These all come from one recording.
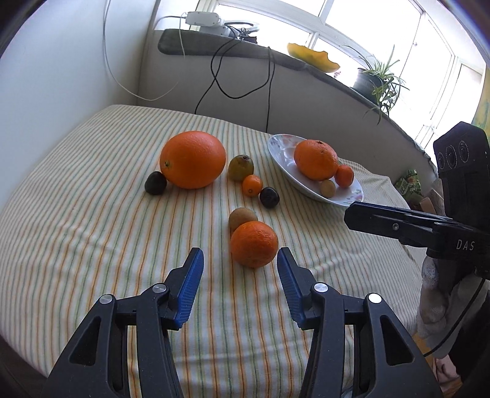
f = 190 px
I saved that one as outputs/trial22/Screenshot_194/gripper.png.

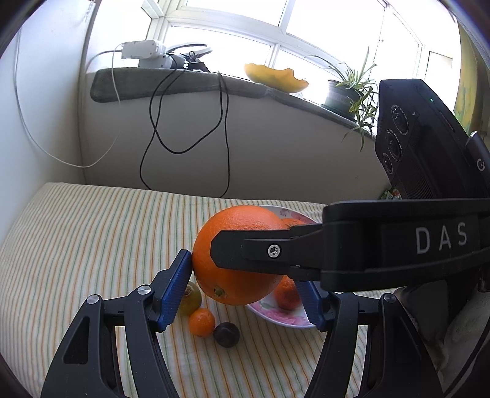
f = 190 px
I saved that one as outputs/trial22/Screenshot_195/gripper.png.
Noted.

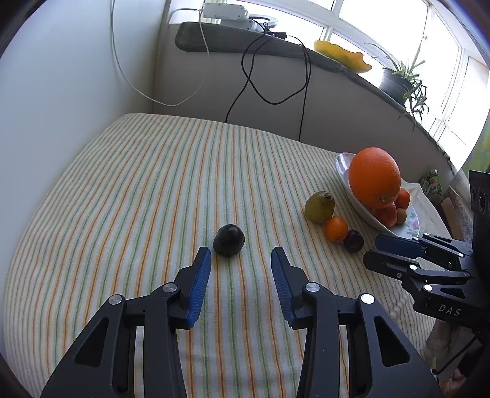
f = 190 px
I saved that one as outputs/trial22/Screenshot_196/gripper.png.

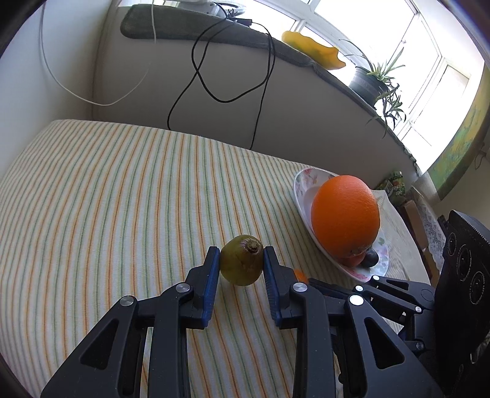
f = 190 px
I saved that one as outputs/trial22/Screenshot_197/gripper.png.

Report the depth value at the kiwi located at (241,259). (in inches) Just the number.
4.4
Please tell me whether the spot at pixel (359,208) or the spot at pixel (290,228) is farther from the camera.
spot at pixel (290,228)
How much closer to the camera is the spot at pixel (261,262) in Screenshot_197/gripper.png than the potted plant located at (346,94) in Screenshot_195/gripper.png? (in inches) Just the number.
12.8
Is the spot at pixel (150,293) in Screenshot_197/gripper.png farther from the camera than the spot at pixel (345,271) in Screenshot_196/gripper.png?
No.
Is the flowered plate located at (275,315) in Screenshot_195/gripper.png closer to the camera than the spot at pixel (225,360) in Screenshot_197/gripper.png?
No.
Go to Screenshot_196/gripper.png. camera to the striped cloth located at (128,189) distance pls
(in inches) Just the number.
6.3
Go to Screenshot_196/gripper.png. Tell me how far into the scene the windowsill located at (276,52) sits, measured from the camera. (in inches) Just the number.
13.2
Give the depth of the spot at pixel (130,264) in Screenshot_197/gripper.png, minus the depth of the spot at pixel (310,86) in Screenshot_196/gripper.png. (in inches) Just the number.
-11.3
